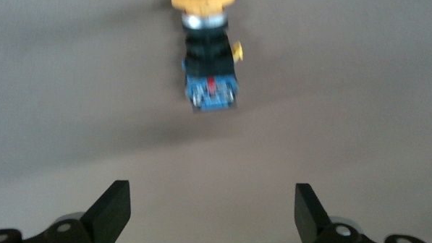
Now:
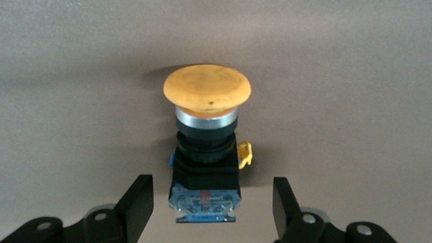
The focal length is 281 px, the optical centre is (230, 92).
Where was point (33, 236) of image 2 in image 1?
on the gripper
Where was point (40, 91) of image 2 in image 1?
[76, 23]
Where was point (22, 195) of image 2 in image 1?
[70, 114]
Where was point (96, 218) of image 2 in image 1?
on the gripper
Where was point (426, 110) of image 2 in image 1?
[372, 8]
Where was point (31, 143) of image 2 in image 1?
[72, 68]
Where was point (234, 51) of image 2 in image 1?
out of view
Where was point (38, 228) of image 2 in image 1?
on the gripper
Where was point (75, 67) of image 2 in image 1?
[100, 0]
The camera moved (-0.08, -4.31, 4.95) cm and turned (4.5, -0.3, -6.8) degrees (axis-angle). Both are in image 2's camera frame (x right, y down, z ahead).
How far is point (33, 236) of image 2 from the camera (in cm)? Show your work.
Match in image 1: it moves with the camera, so can't triangulate
Depth ≈ 9.8 cm
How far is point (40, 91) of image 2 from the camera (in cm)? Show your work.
Match in image 1: (76, 23)
Lens distortion: small
Without the rotation = (76, 23) rotated by (-4.5, 0.3, 6.8) degrees = (88, 29)
Parallax in y = 29 - 91 = -62 px
Pixels from centre = 29 - 92 = -63 px
Depth = (focal length * move down - pixels from centre * move ahead) / parallax = (281 * (-4.31) - (-63) * 4.95) / (-62) = (-1211.11 - (-311.85)) / (-62) = -899.26 / (-62) = 14.5 cm
